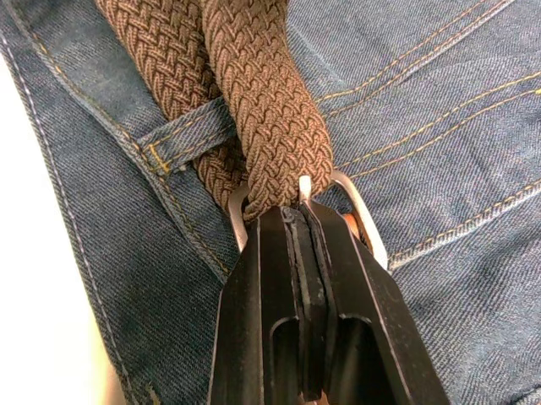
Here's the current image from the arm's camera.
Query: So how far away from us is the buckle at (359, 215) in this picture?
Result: I'd say 10.4 cm.
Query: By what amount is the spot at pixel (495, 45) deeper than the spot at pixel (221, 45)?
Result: That's about 6.0 cm.
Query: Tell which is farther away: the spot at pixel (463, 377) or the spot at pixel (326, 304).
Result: Looks like the spot at pixel (463, 377).
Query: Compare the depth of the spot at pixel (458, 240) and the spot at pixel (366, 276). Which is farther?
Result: The spot at pixel (458, 240) is further.
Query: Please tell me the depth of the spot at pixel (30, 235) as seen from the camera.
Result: About 11.3 cm from the camera.
